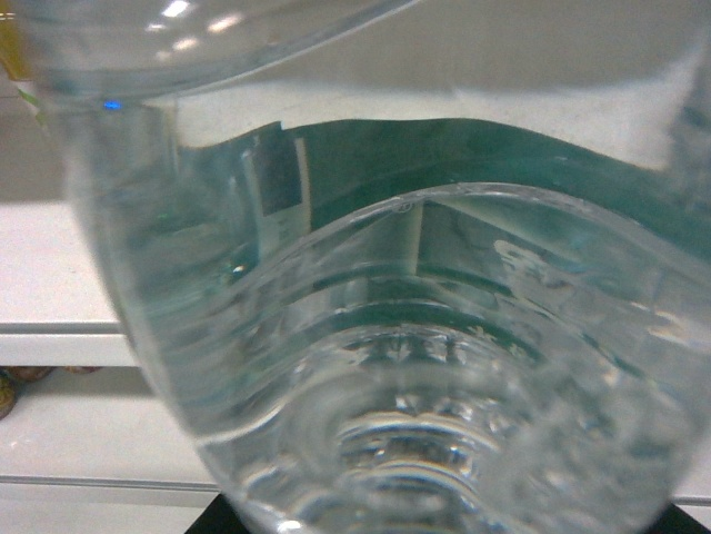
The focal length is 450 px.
Is the spot at pixel <6, 317> out past 0.6 m from the camera? no
Is the separation between the spot at pixel <170, 474> and the camera under 0.26 m? no
What's the distance from my viewpoint to the spot at pixel <46, 246>? Round it. 0.35 m
Distance between the spot at pixel <102, 411> and the spot at pixel <170, 474> please
Round it. 0.15 m
Which has the lower depth value, the spot at pixel <102, 411> or the spot at pixel <49, 339>? the spot at pixel <49, 339>
Give me the depth of the spot at pixel <51, 389>. Round it. 0.60 m
